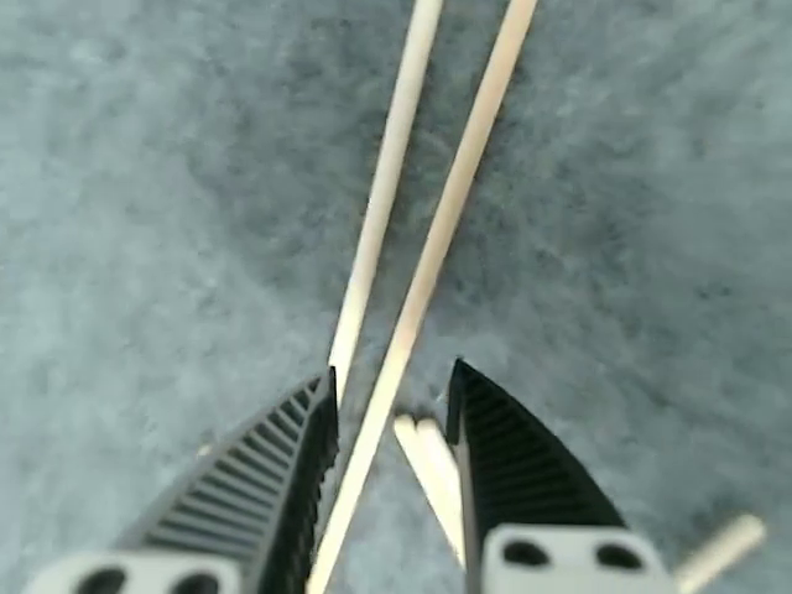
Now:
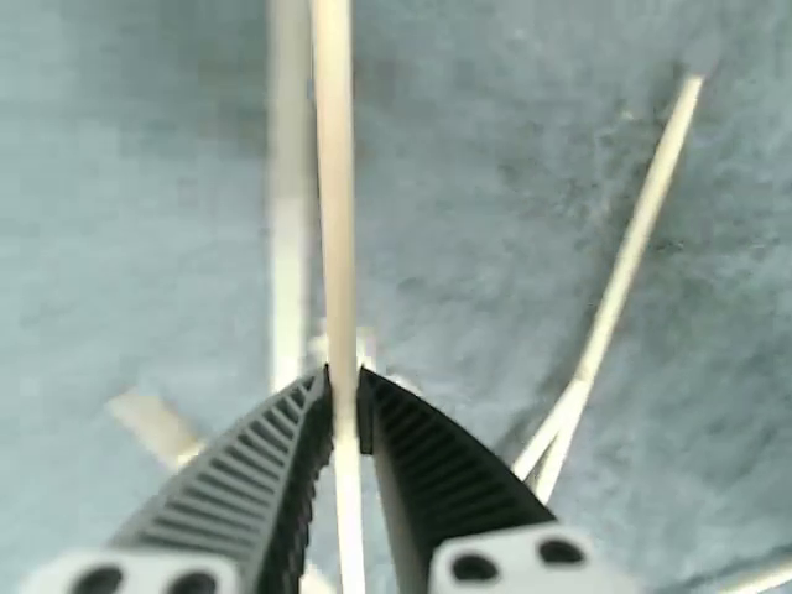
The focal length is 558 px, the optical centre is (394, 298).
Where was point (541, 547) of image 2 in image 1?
on the gripper
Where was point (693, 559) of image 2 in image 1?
out of view
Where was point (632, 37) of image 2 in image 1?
out of view
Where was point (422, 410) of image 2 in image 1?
on the gripper
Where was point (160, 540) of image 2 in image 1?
on the gripper
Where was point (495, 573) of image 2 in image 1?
on the gripper
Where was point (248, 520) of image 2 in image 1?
on the gripper
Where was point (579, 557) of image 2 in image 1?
on the gripper
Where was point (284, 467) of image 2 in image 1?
on the gripper
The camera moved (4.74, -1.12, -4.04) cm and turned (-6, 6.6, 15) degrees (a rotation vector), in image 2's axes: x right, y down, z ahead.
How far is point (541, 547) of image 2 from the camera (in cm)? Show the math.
Match in image 1: it moves with the camera, so can't triangulate
Depth by eye ~ 7.5 cm
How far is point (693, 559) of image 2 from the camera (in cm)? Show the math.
Match in image 1: out of view, so can't triangulate
Depth by eye ~ 22.2 cm
